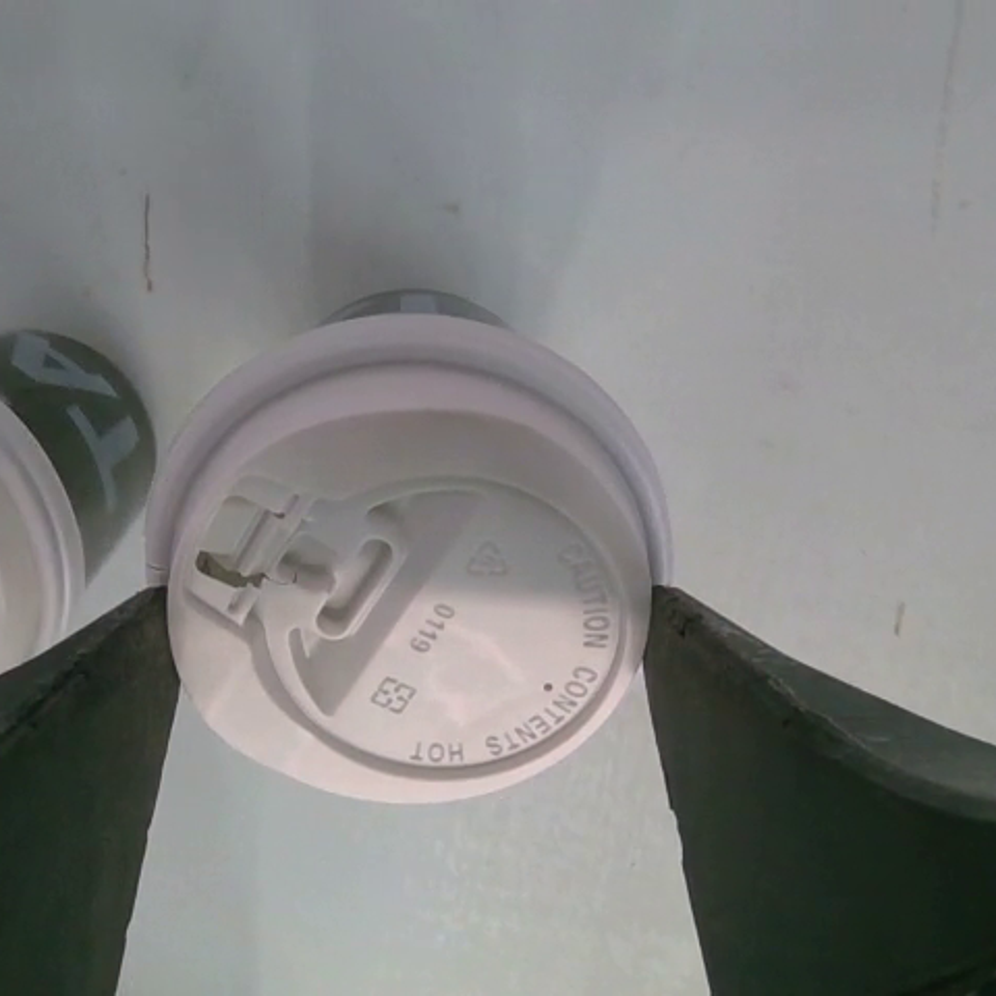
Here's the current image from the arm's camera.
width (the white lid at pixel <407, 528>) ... 8.3 centimeters
